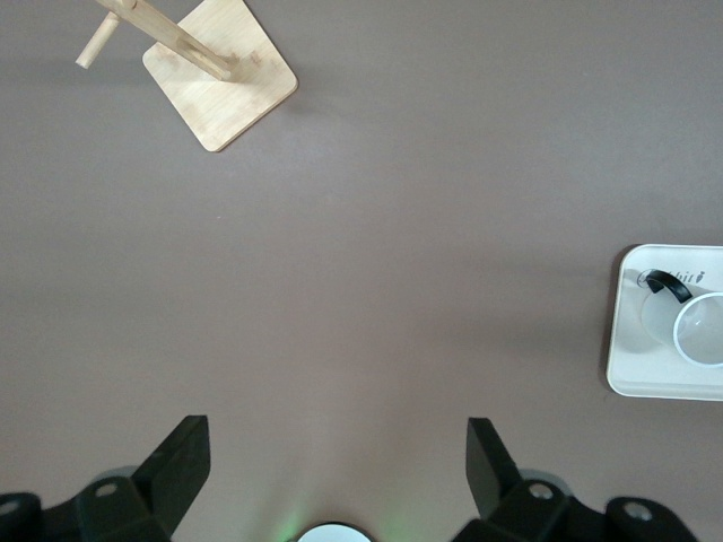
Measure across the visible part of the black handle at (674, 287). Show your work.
Actual size ≈ 5.7 cm
Edge pixels: (646, 278), (690, 293)
Size in the image = sqrt((690 - 646)^2 + (293 - 278)^2) = 46 px
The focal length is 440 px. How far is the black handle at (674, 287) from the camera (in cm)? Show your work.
Depth = focal length * actual size / size in the image = 440 * 5.7 / 46 = 54.5 cm
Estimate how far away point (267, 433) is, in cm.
69.7
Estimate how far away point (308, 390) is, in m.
0.678
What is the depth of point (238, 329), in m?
0.668
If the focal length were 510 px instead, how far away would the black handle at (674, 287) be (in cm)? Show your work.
Depth = focal length * actual size / size in the image = 510 * 5.7 / 46 = 63.2 cm
